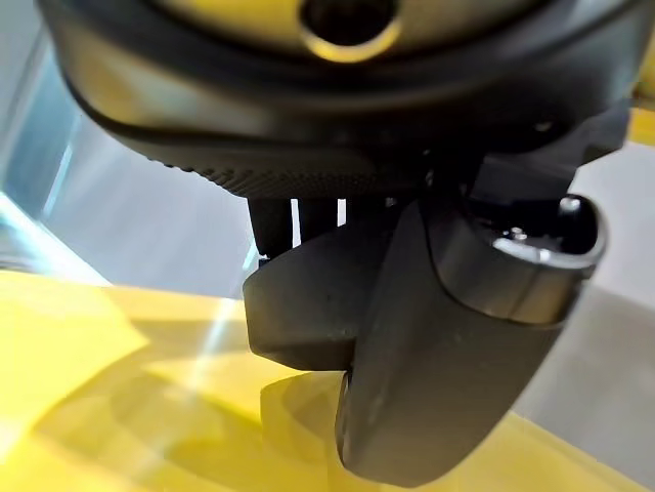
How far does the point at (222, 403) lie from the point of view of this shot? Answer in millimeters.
81 mm
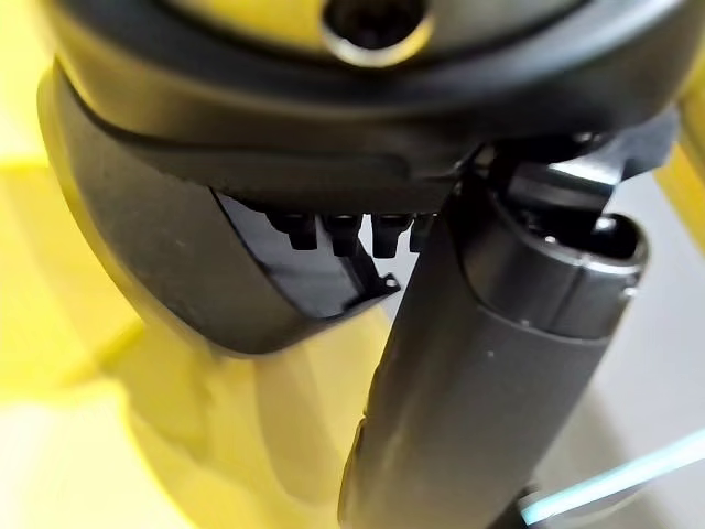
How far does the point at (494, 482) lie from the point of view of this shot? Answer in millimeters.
67 mm
